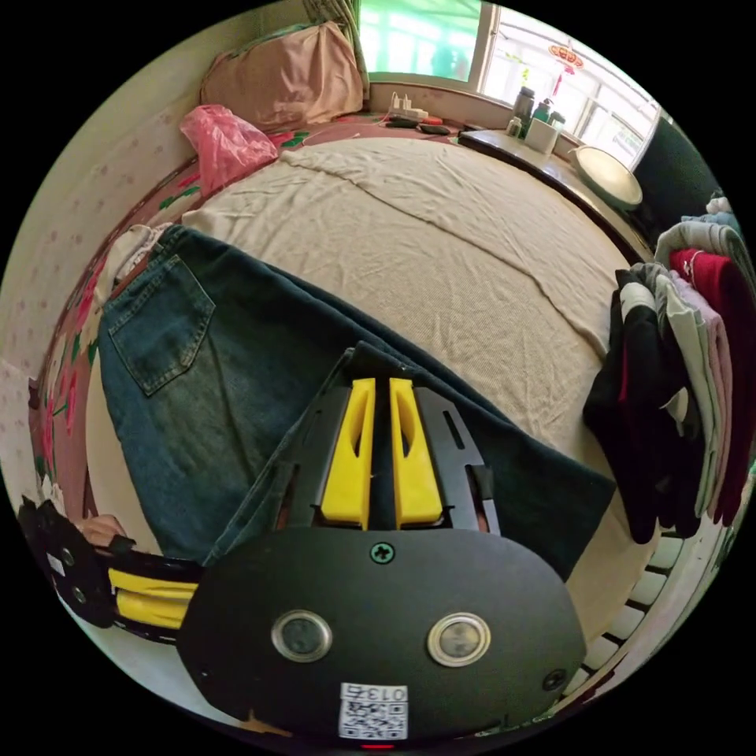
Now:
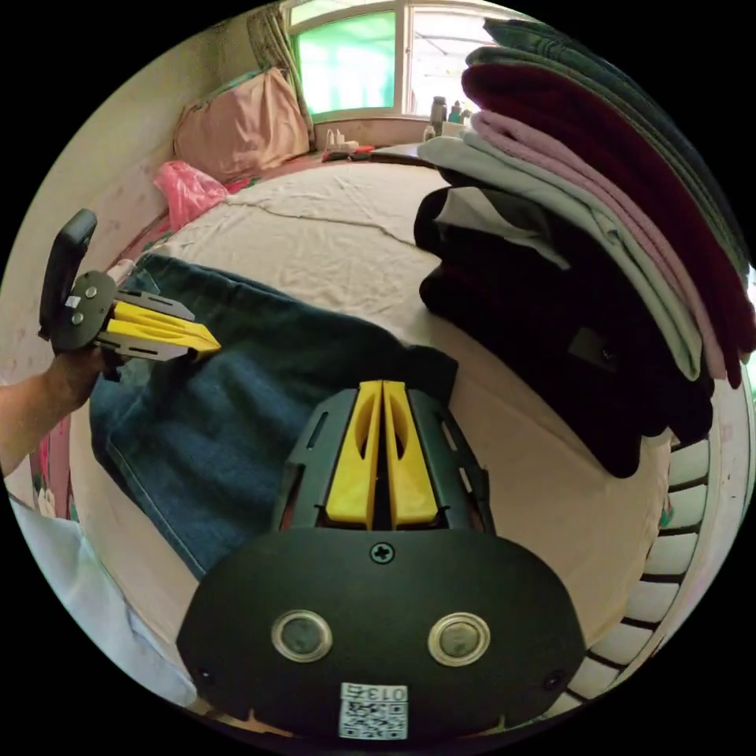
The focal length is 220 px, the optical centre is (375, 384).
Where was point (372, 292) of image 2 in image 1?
[548, 399]
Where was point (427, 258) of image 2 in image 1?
[582, 350]
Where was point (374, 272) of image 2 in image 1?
[546, 367]
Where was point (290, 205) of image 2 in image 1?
[400, 192]
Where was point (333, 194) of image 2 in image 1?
[453, 191]
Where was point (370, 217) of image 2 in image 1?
[519, 257]
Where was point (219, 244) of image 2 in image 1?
[298, 232]
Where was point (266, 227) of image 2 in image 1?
[378, 225]
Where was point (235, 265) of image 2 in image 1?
[350, 290]
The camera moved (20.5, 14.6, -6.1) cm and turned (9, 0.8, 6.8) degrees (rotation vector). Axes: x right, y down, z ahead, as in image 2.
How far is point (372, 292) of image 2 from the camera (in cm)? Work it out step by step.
Match in image 1: (548, 399)
Lens distortion: too large to triangulate
Estimated depth ≈ 27.2 cm
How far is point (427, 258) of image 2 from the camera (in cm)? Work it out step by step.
Match in image 1: (582, 350)
Lens distortion: too large to triangulate
Estimated depth ≈ 30.0 cm
